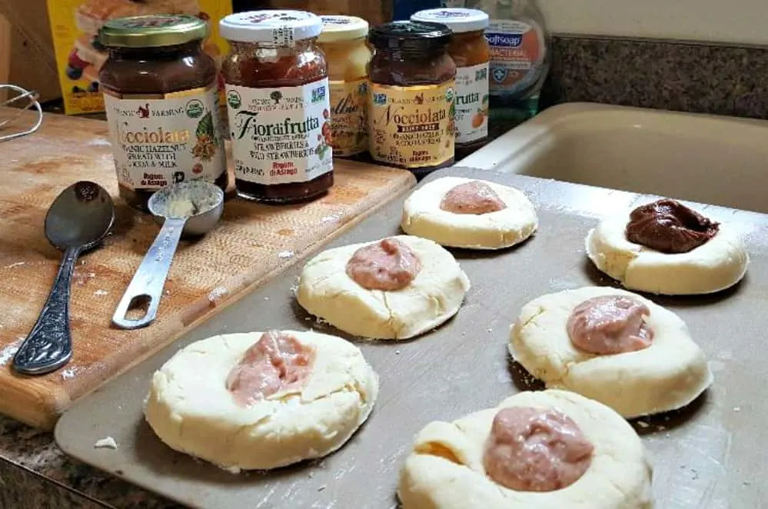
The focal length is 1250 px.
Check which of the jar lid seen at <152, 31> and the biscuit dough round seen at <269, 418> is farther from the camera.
the jar lid
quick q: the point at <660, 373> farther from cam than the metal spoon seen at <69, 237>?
no
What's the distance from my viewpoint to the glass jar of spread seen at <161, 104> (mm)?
approximately 725 mm
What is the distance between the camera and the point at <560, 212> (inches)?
approximately 29.7 in
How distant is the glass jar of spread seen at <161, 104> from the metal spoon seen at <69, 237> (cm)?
approximately 9.4 cm
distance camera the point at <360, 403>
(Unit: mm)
approximately 580 mm
